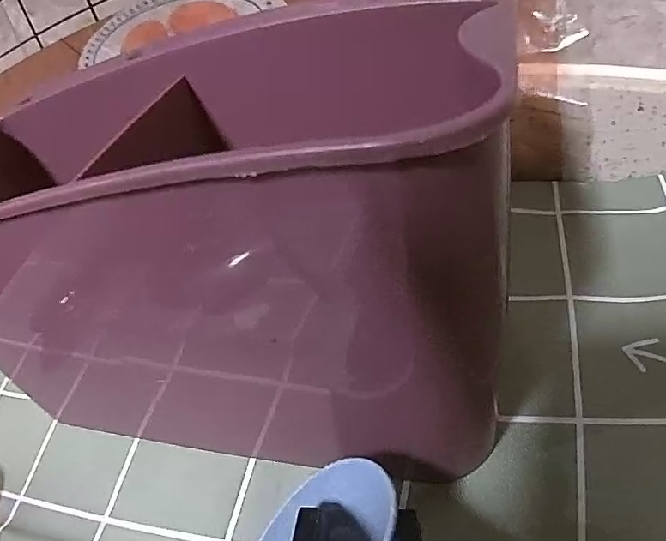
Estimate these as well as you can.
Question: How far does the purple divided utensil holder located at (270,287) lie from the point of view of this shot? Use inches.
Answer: 3.7in

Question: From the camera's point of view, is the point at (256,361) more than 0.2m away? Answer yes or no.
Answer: no

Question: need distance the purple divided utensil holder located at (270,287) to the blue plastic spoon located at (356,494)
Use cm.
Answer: 5.4cm

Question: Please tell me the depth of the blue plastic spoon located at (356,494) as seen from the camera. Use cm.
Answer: 11.2cm

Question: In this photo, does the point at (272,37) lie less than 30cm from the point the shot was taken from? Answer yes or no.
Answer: yes

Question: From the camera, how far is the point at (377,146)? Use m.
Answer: 0.068m

